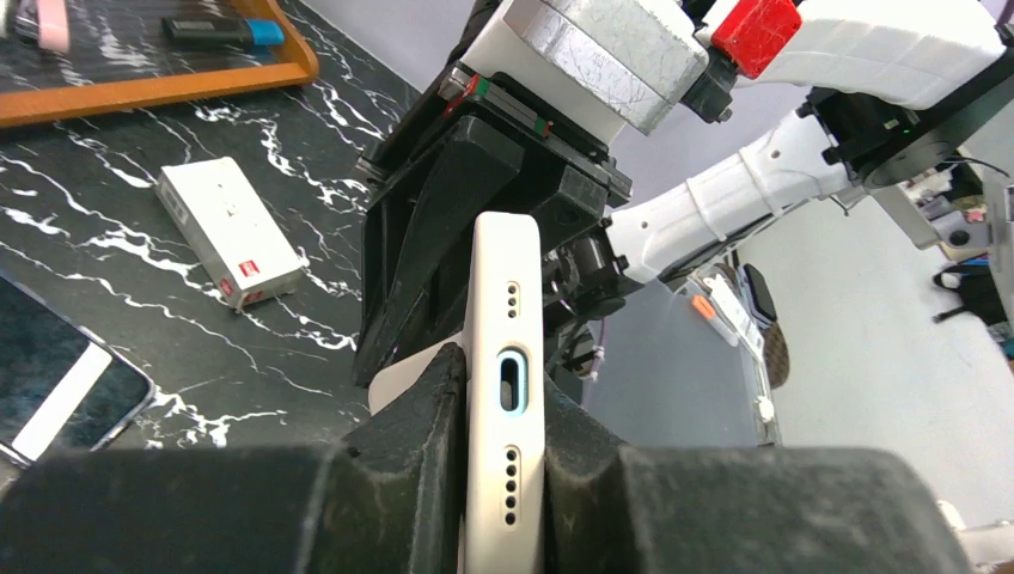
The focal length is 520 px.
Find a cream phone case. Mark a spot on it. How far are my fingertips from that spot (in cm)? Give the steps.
Where the fingertips would meet: at (489, 353), depth ≈ 14.9 cm
Cream phone case: at (505, 287), depth ≈ 9.2 cm
Forward = object depth - fingertip depth = 9.2 - 14.9 = -5.7 cm
Right of the fingertips ≈ 0.4 cm
Down from the fingertips ≈ -1.8 cm
Straight-line distance = √(forward² + right² + down²) = √((-5.7)² + 0.4² + (-1.8)²) = 6.0 cm
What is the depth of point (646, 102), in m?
0.125
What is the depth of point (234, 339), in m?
0.386
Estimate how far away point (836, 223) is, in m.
2.573
